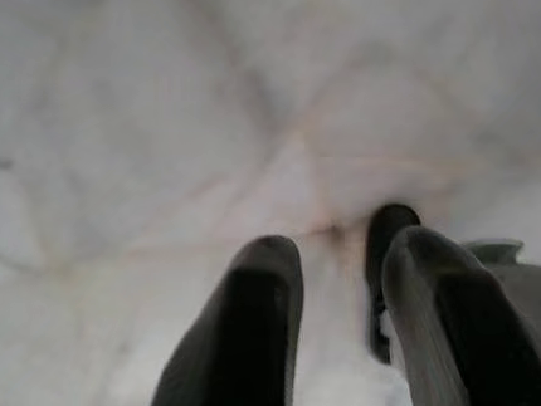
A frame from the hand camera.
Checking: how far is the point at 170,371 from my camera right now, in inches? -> about 2.6 inches
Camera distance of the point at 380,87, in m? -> about 0.656 metres
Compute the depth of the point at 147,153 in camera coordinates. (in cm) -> about 71.1 centimetres
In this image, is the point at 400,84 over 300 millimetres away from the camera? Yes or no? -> yes
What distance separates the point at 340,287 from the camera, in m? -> about 0.663 metres
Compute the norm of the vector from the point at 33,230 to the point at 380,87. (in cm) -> about 51.5 centimetres
